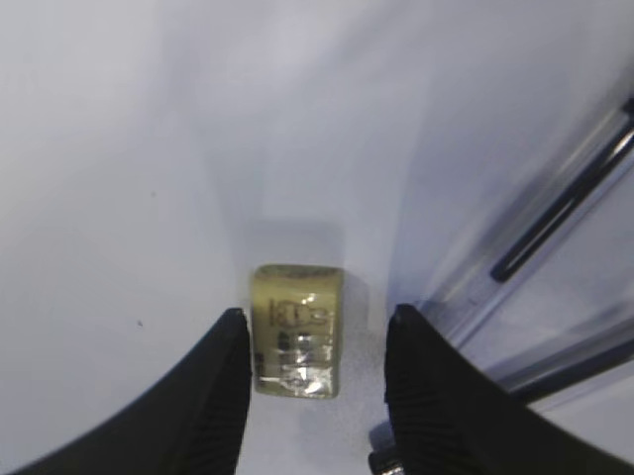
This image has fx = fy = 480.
Measured from the camera, the yellowish eraser at (295,330) is 118 millimetres away.
Measured in 3D, the distance from the yellowish eraser at (295,330) to the spot at pixel (74,70) is 79 millimetres.
The spot at pixel (175,69) is at a depth of 109 millimetres.
Measured from the camera, the spot at pixel (27,46) sits behind the spot at pixel (119,422) by 40 millimetres.
The distance between the lens and the spot at pixel (74,70) is 112 millimetres.
The distance from the camera to the spot at pixel (208,428) is 78 millimetres.
The camera's distance to the spot at pixel (273,338) comes out to 120 millimetres.
The z-distance from the camera to the spot at pixel (249,239) is 124 millimetres.
